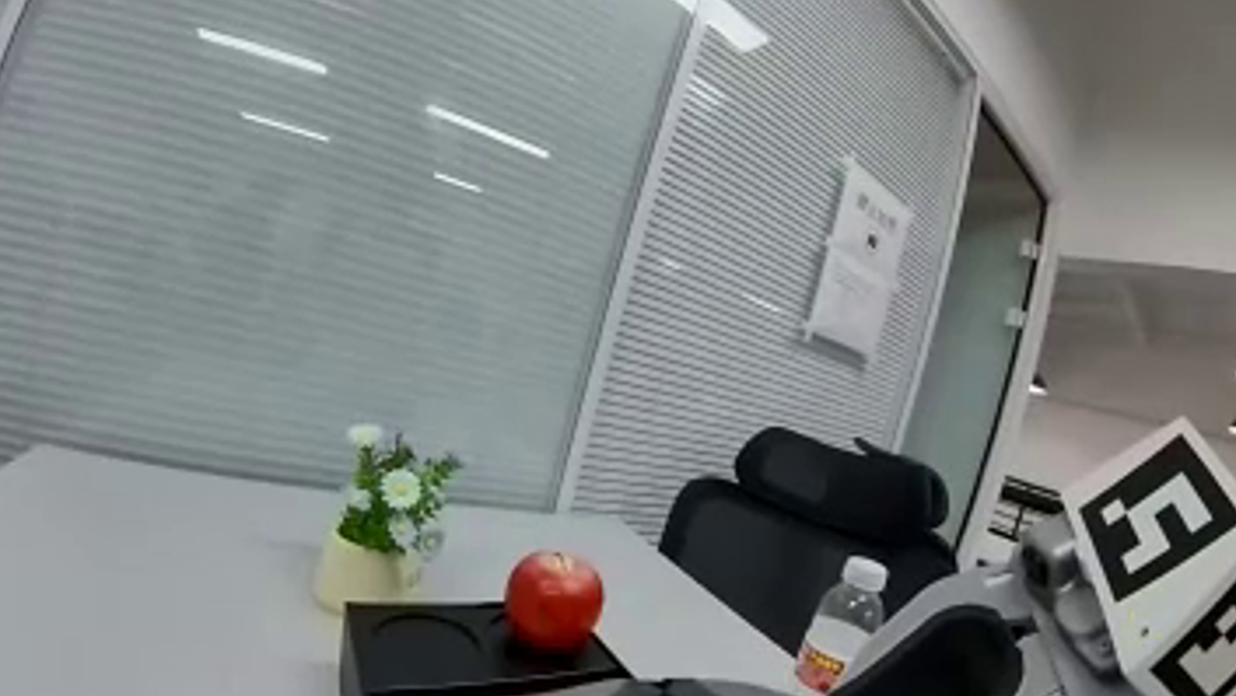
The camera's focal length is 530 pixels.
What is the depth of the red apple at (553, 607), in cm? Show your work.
True size ≈ 7.8 cm
Edge pixels: (553, 554), (553, 652)
Apparent size = 652 - 554 = 98 px
Distance = focal length × true size / apparent size = 530 × 7.8 / 98 = 42.2 cm
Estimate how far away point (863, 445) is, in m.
1.326
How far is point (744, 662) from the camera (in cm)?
60.6
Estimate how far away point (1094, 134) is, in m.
1.976
